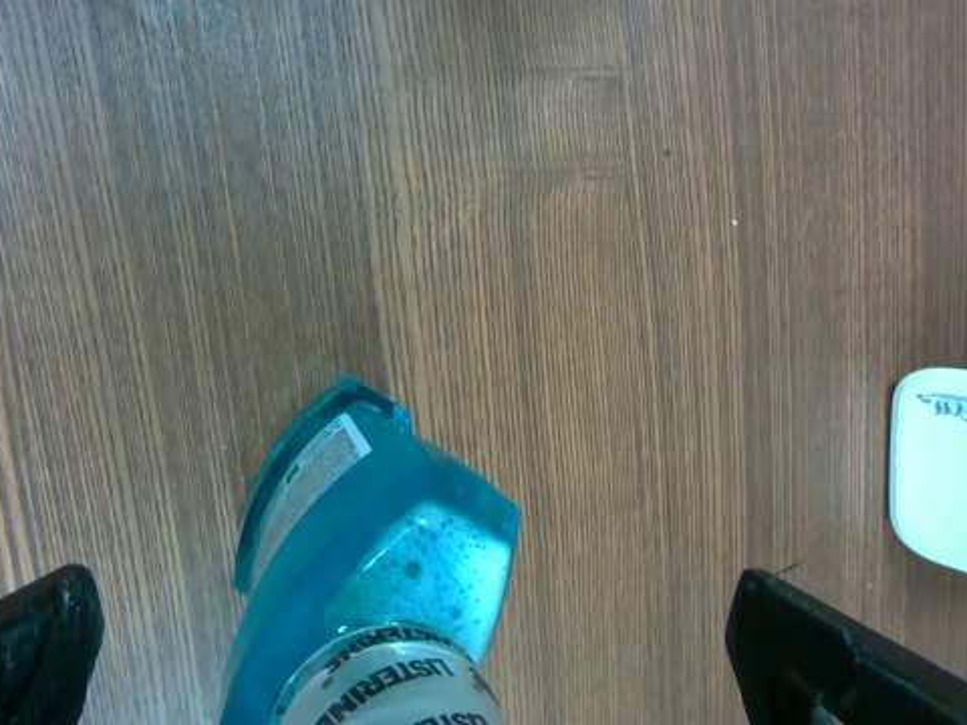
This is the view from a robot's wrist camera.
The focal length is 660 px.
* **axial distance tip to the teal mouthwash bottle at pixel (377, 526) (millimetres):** 13
